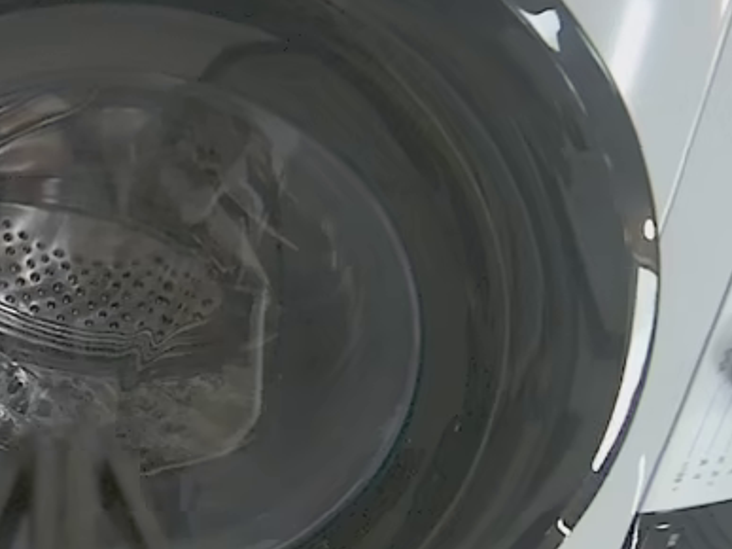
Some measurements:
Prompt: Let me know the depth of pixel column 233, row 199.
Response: About 46.4 centimeters

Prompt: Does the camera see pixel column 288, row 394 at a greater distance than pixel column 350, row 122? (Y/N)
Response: Y

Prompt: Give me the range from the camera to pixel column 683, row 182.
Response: About 49.1 centimeters

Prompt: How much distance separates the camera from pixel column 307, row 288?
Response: About 49.8 centimeters

